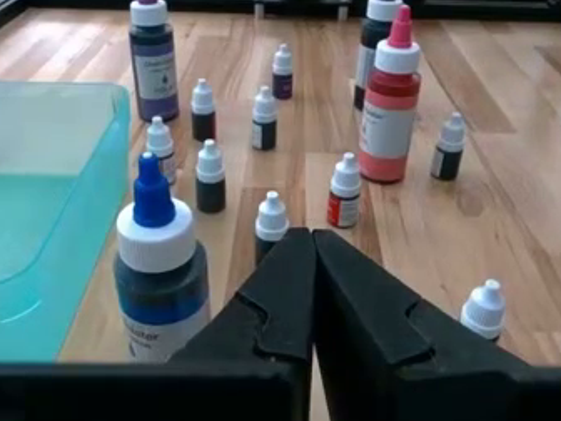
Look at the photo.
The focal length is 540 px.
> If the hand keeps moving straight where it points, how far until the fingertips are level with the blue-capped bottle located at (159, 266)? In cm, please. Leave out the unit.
6.5
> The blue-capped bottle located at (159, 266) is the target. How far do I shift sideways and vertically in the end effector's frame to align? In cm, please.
left: 4.8, then down: 4.0
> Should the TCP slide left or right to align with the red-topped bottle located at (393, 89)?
right
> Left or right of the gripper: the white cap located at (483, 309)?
right
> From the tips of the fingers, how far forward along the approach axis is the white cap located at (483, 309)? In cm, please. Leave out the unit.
10.3
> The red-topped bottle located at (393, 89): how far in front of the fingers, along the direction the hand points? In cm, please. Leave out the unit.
24.6
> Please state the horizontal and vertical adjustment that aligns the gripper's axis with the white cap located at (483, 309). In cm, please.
right: 8.3, then down: 8.4
